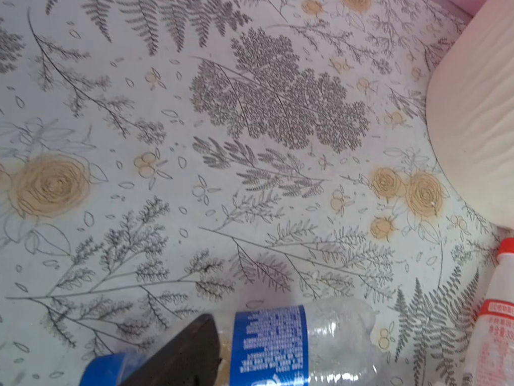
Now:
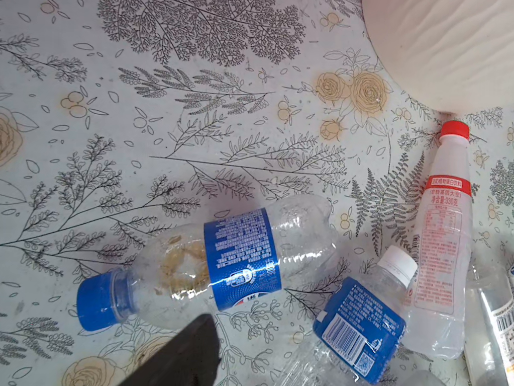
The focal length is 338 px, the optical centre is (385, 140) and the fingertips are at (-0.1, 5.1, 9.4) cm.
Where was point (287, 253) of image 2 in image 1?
[316, 368]
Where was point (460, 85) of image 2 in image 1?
out of view
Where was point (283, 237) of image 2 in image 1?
[314, 346]
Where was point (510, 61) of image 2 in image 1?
out of view
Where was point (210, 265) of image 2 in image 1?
[233, 367]
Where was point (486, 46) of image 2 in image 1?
out of view
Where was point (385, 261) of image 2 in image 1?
out of view
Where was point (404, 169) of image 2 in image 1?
[456, 286]
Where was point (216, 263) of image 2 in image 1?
[240, 366]
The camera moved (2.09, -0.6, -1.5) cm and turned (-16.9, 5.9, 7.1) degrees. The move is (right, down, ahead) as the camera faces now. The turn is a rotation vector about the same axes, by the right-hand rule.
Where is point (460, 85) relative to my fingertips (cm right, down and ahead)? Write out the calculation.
Match in image 1: out of view, so can't triangulate
Depth by eye ≈ 30.7 cm
Right of the camera ≈ 6.9 cm
Down from the camera ≈ -4.7 cm
Offset = (right, down, depth) − fingertips = (6.9, -4.7, 30.7) − (-0.1, 5.1, 9.4) = (7.0, -9.8, 21.3) cm
Would the fingertips close on that exact spot? no
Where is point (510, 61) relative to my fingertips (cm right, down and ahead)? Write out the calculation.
Match in image 1: out of view, so can't triangulate
Depth by eye ≈ 24.8 cm
Right of the camera ≈ 9.2 cm
Down from the camera ≈ -5.4 cm
Offset = (right, down, depth) − fingertips = (9.2, -5.4, 24.8) − (-0.1, 5.1, 9.4) = (9.3, -10.5, 15.4) cm
Would the fingertips close on that exact spot? no
